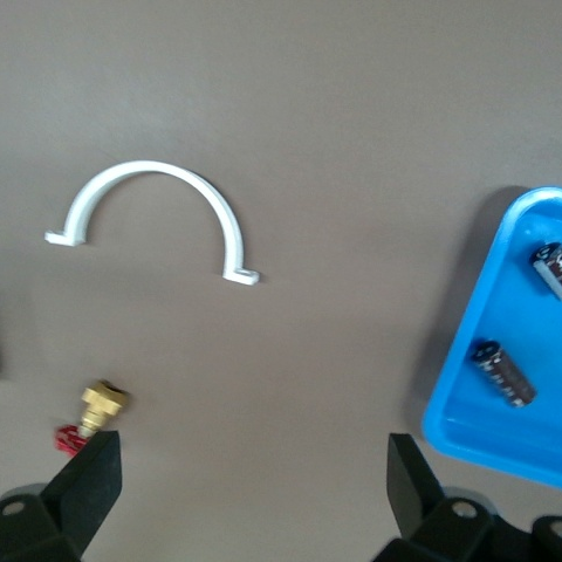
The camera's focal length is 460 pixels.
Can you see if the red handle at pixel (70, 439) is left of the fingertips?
Yes
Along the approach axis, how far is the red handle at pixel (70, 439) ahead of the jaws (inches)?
11.4 inches
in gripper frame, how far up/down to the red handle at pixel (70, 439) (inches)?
4.8 inches down
